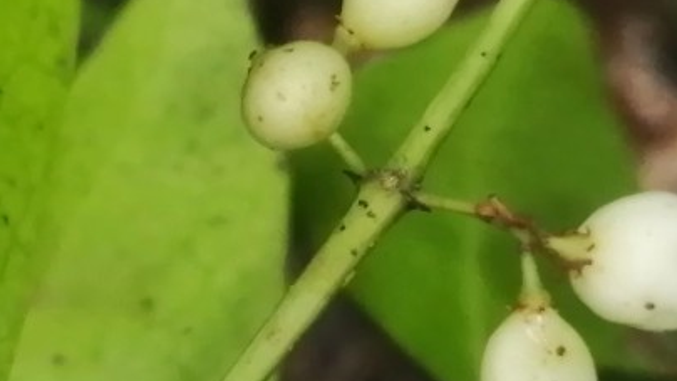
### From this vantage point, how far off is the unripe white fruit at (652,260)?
about 0.127m

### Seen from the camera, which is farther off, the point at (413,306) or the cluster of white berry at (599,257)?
the point at (413,306)

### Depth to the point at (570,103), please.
about 0.161m

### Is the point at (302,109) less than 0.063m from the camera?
no

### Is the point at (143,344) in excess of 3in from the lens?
yes

